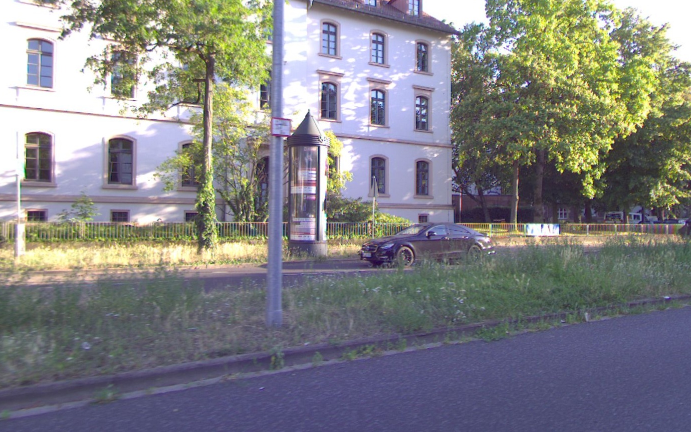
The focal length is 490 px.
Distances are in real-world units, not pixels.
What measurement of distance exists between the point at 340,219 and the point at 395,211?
8.19 metres

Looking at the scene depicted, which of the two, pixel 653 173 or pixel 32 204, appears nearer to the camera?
pixel 32 204

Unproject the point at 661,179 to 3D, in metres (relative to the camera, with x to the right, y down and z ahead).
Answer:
(21.84, -2.43, 34.12)

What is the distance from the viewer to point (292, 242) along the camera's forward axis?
18.4m

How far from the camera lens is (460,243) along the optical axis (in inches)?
360

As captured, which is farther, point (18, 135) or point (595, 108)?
point (595, 108)

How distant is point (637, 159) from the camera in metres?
34.2

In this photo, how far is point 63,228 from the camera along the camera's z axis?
62.6ft

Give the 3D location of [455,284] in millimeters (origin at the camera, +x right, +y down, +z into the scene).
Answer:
(1586, 945, 7160)

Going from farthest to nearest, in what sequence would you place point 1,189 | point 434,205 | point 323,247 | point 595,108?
point 434,205 → point 595,108 → point 1,189 → point 323,247

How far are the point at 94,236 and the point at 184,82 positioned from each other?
22.8 ft

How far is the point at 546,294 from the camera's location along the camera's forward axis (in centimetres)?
715

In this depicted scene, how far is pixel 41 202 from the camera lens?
72.7 ft

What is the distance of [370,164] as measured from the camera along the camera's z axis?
3088cm

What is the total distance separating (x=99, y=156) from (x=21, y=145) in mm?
3188

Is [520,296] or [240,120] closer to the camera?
[520,296]

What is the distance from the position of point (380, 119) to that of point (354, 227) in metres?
9.55

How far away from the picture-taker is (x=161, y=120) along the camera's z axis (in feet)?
80.9

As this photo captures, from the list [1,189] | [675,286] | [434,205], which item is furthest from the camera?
[434,205]

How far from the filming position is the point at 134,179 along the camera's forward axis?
79.2 feet

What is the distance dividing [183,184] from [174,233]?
5.12 meters

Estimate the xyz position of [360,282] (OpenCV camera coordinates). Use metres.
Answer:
(0.24, 0.97, 7.60)

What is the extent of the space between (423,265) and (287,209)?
10.1 metres
